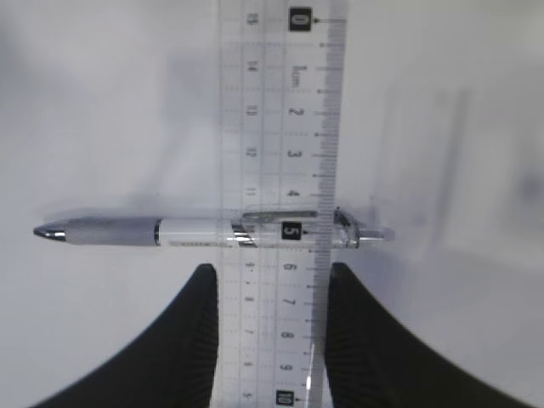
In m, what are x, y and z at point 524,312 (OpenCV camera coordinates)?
(0.108, 0.054, 0.181)

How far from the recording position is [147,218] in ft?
0.591

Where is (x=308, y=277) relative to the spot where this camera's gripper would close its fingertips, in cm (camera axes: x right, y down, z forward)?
(1.0, -0.1, -0.9)

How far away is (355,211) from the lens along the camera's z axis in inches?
7.09

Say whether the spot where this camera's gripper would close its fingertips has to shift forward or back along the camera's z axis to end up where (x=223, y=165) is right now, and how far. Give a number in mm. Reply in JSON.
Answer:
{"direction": "forward", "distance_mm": 60}

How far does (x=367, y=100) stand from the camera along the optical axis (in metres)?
0.174

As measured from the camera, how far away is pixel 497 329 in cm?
18.3

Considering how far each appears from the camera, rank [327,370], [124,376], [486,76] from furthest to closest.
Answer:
[486,76], [327,370], [124,376]

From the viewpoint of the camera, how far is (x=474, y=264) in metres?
0.180

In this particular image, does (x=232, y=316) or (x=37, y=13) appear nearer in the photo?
(x=232, y=316)

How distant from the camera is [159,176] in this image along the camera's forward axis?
7.22 inches

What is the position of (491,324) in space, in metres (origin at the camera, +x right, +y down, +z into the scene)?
(0.095, 0.059, 0.183)

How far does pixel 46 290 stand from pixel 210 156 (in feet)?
0.324

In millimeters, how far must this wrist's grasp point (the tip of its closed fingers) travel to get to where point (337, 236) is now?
60

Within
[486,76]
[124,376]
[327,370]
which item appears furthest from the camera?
[486,76]

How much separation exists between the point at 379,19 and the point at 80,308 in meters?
0.182

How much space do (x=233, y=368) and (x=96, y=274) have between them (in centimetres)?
9.9

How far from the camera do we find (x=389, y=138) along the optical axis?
17.5 cm

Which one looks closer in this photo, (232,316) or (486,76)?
(232,316)

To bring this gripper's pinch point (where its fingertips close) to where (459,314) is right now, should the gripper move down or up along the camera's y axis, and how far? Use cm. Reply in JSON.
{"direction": "down", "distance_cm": 3.0}

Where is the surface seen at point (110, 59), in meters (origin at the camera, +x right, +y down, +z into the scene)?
(-0.069, -0.055, 0.178)

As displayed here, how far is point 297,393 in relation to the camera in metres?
0.121

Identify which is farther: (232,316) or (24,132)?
(24,132)

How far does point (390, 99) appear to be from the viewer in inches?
6.83

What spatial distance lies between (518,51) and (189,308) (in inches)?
6.35

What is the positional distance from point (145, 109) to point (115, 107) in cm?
1.3

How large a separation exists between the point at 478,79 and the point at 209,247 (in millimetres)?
133
